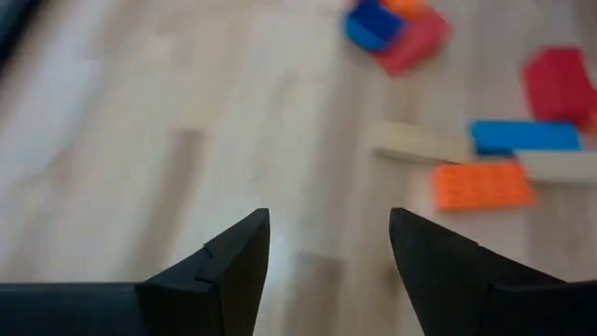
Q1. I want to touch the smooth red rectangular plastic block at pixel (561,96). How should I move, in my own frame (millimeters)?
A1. To get to the smooth red rectangular plastic block at pixel (561,96): 186 mm to the right, 31 mm up and 136 mm forward.

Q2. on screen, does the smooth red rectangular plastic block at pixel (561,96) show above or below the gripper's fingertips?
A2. The smooth red rectangular plastic block at pixel (561,96) appears above the gripper's fingertips in the picture.

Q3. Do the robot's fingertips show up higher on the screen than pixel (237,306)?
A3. Yes.

